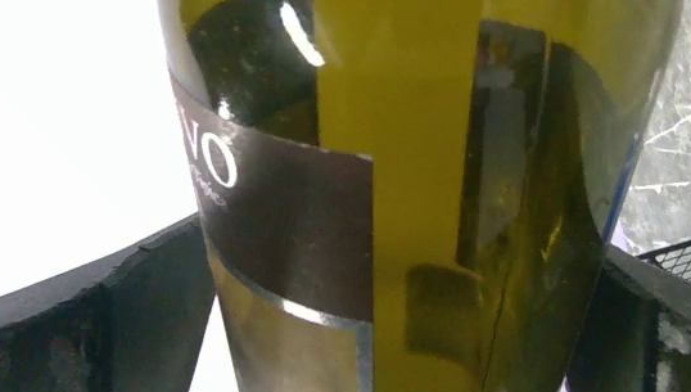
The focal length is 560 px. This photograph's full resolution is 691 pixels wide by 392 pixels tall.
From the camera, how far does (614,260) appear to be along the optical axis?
10.4 cm

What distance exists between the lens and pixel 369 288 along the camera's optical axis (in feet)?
0.254

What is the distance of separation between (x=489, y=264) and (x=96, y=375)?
0.065m

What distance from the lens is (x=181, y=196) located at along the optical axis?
59.8 centimetres

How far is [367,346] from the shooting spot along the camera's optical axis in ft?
0.273

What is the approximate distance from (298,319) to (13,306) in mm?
43

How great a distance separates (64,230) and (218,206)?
573 mm

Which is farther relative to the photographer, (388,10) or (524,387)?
(524,387)

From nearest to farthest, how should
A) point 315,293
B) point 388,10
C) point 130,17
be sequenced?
point 388,10
point 315,293
point 130,17

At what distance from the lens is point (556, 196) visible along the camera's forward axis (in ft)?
0.235

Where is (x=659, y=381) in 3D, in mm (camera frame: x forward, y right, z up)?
(82, 48, -28)

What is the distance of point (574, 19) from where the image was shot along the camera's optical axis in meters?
0.060

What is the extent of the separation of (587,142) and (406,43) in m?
0.028

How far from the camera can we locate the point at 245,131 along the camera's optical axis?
0.071 meters

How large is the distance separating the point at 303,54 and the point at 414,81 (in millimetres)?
13

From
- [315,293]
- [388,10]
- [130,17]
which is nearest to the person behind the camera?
[388,10]

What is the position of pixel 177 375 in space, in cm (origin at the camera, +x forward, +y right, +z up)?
(12.6, -3.6, -3.9)

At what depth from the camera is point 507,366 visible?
0.286ft

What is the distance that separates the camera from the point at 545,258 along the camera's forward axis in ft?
0.253

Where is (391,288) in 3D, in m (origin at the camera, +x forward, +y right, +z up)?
(0.077, 0.006, -0.013)

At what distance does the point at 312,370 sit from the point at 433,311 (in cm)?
2.4

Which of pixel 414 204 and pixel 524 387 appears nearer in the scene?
pixel 414 204
